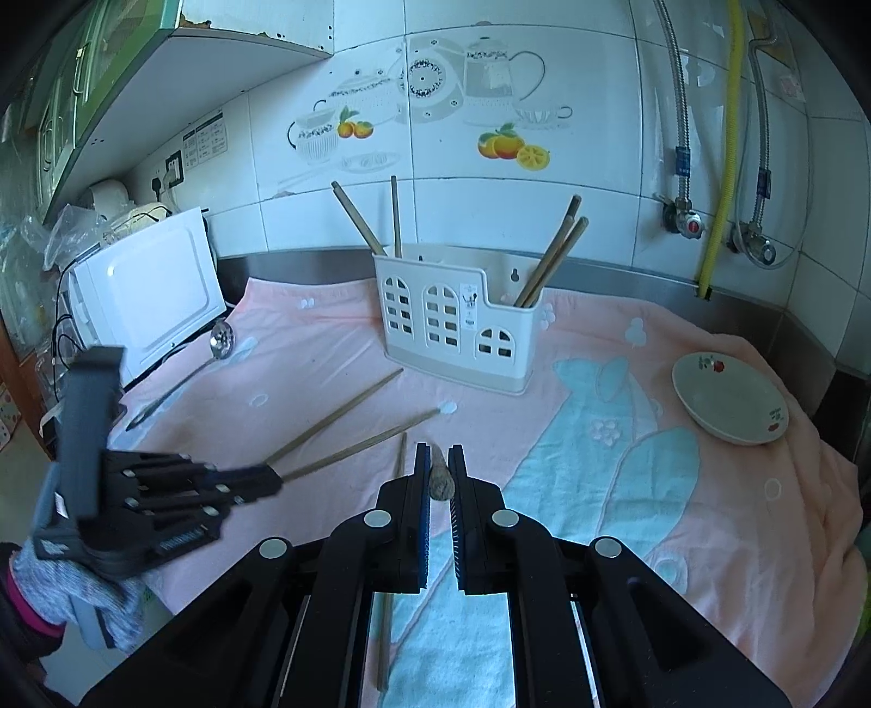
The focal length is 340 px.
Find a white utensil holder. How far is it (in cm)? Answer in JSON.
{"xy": [452, 318], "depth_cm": 35.5}
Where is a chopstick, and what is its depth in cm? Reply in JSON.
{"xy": [346, 202], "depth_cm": 32.8}
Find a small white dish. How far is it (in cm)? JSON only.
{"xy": [709, 389], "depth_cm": 33.5}
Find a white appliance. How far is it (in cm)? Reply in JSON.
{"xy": [158, 311], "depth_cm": 45.6}
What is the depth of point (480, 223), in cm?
45.3
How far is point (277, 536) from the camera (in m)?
0.233
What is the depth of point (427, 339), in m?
0.389
